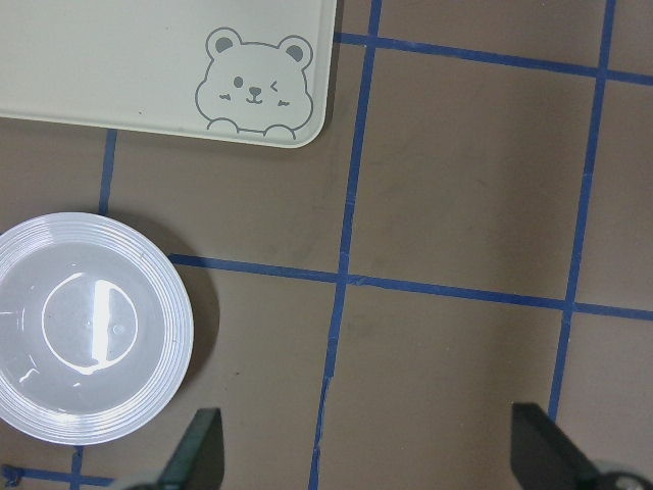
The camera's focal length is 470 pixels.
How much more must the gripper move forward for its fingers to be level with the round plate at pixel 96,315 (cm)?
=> 31.2 cm
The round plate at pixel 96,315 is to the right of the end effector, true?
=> no
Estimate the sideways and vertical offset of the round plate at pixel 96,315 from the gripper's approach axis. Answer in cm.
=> left 24.6 cm, then down 4.8 cm
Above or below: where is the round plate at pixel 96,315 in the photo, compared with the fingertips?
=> above
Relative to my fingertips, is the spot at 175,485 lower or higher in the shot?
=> lower
